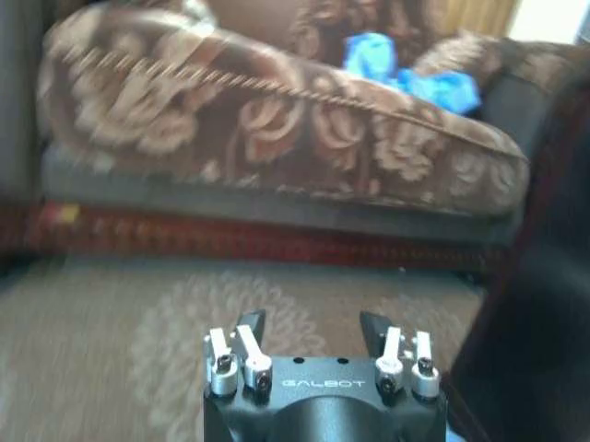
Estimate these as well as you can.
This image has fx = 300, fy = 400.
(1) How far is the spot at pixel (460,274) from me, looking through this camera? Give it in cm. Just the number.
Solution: 129.6
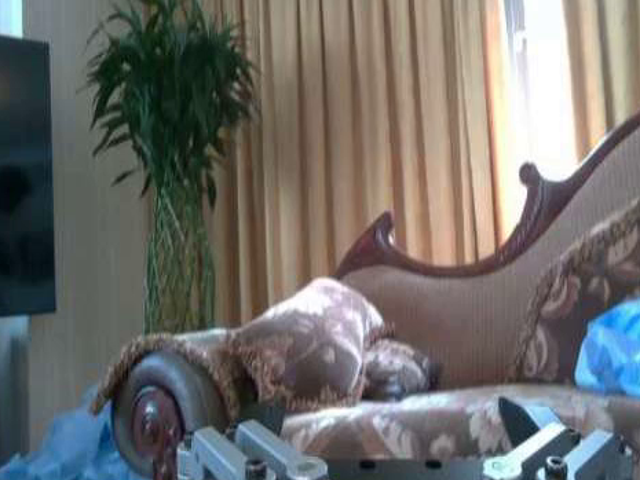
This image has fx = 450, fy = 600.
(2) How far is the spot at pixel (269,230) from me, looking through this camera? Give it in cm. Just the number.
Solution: 282.5
